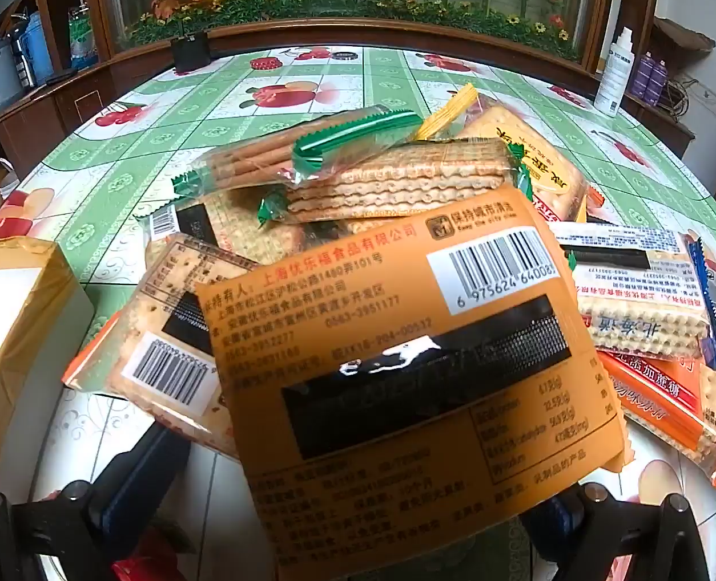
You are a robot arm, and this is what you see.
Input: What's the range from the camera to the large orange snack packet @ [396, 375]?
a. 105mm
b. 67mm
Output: b. 67mm
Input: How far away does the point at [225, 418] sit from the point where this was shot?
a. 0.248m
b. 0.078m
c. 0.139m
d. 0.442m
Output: b. 0.078m
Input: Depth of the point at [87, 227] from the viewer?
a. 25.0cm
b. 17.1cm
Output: b. 17.1cm
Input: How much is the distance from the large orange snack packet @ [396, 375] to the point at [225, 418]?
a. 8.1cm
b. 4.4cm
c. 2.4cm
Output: b. 4.4cm
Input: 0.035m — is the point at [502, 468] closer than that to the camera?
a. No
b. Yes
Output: a. No
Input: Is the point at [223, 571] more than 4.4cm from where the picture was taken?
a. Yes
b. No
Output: a. Yes
